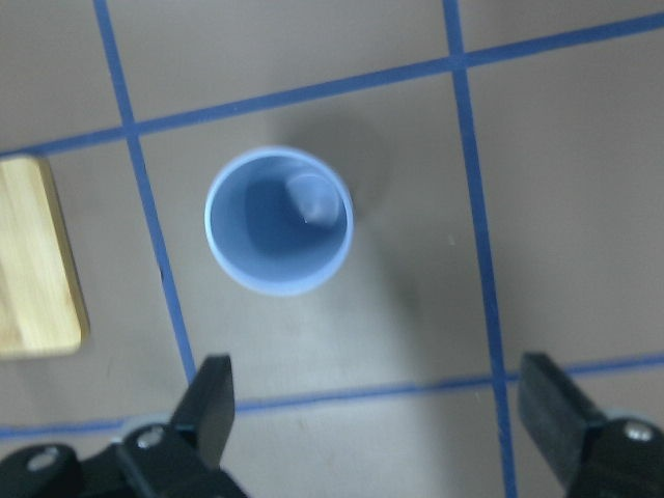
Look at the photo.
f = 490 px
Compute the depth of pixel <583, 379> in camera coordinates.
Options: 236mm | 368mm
368mm
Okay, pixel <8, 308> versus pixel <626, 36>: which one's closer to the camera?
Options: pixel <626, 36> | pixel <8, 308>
pixel <626, 36>
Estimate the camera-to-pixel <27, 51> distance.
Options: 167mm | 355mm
355mm
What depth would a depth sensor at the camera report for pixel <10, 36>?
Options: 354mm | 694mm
354mm
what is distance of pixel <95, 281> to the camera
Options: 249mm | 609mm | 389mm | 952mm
389mm
